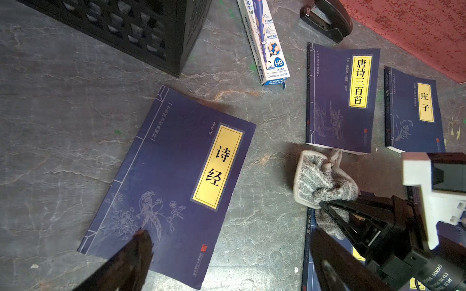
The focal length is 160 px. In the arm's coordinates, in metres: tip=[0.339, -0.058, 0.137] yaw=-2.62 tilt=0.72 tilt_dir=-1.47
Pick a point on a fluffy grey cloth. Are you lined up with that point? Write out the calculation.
Fluffy grey cloth: pixel (322, 179)
Spot straight below the gripper: (201, 207)
Error right in the picture ≈ 0.170 m
Error up in the picture ≈ 0.028 m
Picture right, in the arm's axes = (cos(yaw), sin(yaw)) = (cos(-2.62), sin(-2.62)) = (-0.867, -0.498)
Picture up, in the arm's axes = (-sin(yaw), cos(yaw)) = (0.498, -0.867)
Move = error right × picture right + error up × picture up = 0.170 × (-0.867, -0.498) + 0.028 × (0.498, -0.867) = (-0.133, -0.109) m
Goal = tip + move = (0.339, -0.058) + (-0.133, -0.109) = (0.206, -0.167) m
Length of the move = √((-0.133)² + (-0.109)²) = 0.172 m
Lined up (within 0.02 m)? 0.172 ≥ 0.02, so no
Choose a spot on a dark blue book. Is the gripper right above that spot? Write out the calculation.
Dark blue book: pixel (174, 176)
Spot straight below the gripper: (201, 207)
Error right in the picture ≈ -0.032 m
Error up in the picture ≈ 0.033 m
Picture right, in the arm's axes = (cos(yaw), sin(yaw)) = (cos(-2.62), sin(-2.62)) = (-0.867, -0.498)
Picture up, in the arm's axes = (-sin(yaw), cos(yaw)) = (0.498, -0.867)
Move = error right × picture right + error up × picture up = -0.032 × (-0.867, -0.498) + 0.033 × (0.498, -0.867) = (0.044, -0.013) m
Goal = tip + move = (0.339, -0.058) + (0.044, -0.013) = (0.383, -0.071) m
Length of the move = √(0.044² + (-0.013)²) = 0.046 m
Lined up (within 0.02 m)? 0.046 ≥ 0.02, so no
